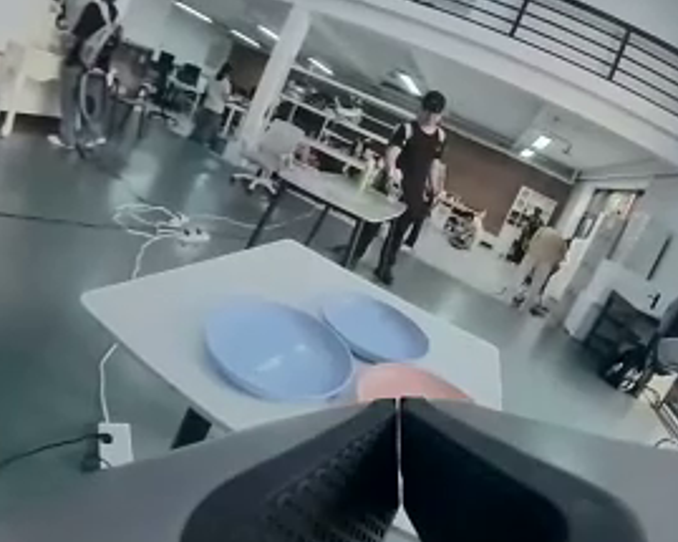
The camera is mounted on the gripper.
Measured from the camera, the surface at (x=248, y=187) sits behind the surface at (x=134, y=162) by 0.76 m.
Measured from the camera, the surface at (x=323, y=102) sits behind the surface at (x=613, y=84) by 1.56 m.
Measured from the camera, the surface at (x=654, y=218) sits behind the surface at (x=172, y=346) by 2.99 m.
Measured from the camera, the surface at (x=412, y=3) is 3.71 m away.
